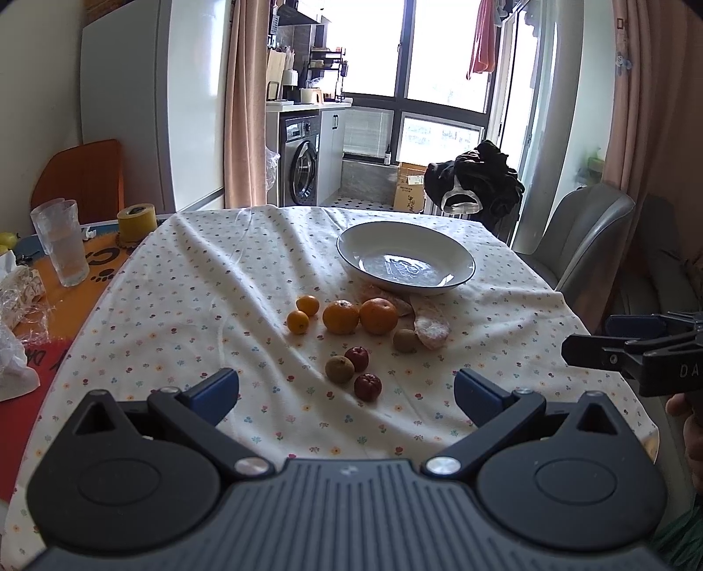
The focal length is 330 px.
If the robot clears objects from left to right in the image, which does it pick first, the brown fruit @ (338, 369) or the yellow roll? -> the yellow roll
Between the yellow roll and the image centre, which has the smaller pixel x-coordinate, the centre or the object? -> the object
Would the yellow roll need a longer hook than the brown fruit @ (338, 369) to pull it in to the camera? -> yes
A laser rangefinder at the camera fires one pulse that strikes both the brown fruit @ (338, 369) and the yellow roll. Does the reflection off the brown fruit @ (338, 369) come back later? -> no
